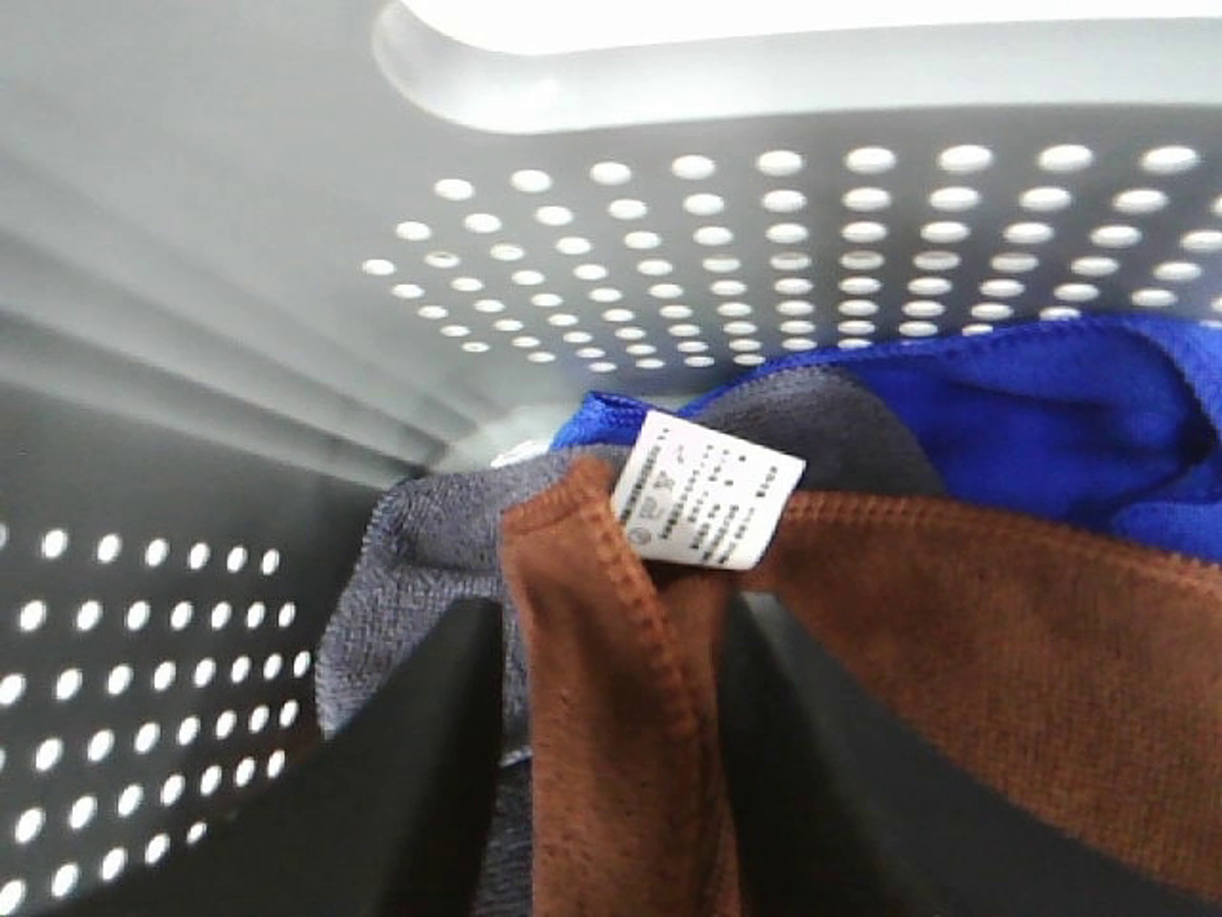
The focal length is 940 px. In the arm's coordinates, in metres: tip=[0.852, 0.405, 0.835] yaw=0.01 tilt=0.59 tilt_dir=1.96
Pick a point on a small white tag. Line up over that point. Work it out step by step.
Small white tag: pixel (707, 491)
Where the gripper would land: (607, 664)
Error right in the picture ≈ 0.010 m
Error up in the picture ≈ 0.025 m
Picture right, in the arm's axes = (cos(yaw), sin(yaw)) = (cos(0.01), sin(0.01)) = (1.000, 0.010)
Picture up, in the arm's axes = (-sin(yaw), cos(yaw)) = (-0.010, 1.000)
Move = error right × picture right + error up × picture up = 0.010 × (1.000, 0.010) + 0.025 × (-0.010, 1.000) = (0.010, 0.025) m
New position = tip + move = (0.852, 0.405) + (0.010, 0.025) = (0.862, 0.430) m
Length of the move = √(0.010² + 0.025²) = 0.027 m
Lined up before moving (within 0.02 m)? 0.027 ≥ 0.02, so no
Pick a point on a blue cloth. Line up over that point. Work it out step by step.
Blue cloth: pixel (1032, 409)
Where the gripper would land: (607, 664)
Error right in the picture ≈ 0.064 m
Error up in the picture ≈ 0.042 m
Picture right, in the arm's axes = (cos(yaw), sin(yaw)) = (cos(0.01), sin(0.01)) = (1.000, 0.010)
Picture up, in the arm's axes = (-sin(yaw), cos(yaw)) = (-0.010, 1.000)
Move = error right × picture right + error up × picture up = 0.064 × (1.000, 0.010) + 0.042 × (-0.010, 1.000) = (0.064, 0.043) m
New position = tip + move = (0.852, 0.405) + (0.064, 0.043) = (0.916, 0.448) m
Length of the move = √(0.064² + 0.043²) = 0.077 m
Lined up before moving (within 0.02 m)? 0.077 ≥ 0.02, so no
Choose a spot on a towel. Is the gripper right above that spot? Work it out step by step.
Towel: pixel (919, 667)
Where the gripper would land: (607, 664)
Error right in the picture ≈ 0.040 m
Error up in the picture ≈ -0.001 m
Picture right, in the arm's axes = (cos(yaw), sin(yaw)) = (cos(0.01), sin(0.01)) = (1.000, 0.010)
Picture up, in the arm's axes = (-sin(yaw), cos(yaw)) = (-0.010, 1.000)
Move = error right × picture right + error up × picture up = 0.040 × (1.000, 0.010) + (-0.001) × (-0.010, 1.000) = (0.040, -0.001) m
New position = tip + move = (0.852, 0.405) + (0.040, -0.001) = (0.892, 0.404) m
Length of the move = √(0.040² + (-0.001)²) = 0.040 m
Lined up (within 0.02 m)? 0.040 ≥ 0.02, so no
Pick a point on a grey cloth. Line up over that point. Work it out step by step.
Grey cloth: pixel (413, 574)
Where the gripper would land: (607, 664)
Error right in the picture ≈ -0.049 m
Error up in the picture ≈ 0.012 m
Picture right, in the arm's axes = (cos(yaw), sin(yaw)) = (cos(0.01), sin(0.01)) = (1.000, 0.010)
Picture up, in the arm's axes = (-sin(yaw), cos(yaw)) = (-0.010, 1.000)
Move = error right × picture right + error up × picture up = -0.049 × (1.000, 0.010) + 0.012 × (-0.010, 1.000) = (-0.049, 0.012) m
New position = tip + move = (0.852, 0.405) + (-0.049, 0.012) = (0.803, 0.417) m
Length of the move = √((-0.049)² + 0.012²) = 0.050 m
Lined up before moving (within 0.02 m)? 0.050 ≥ 0.02, so no
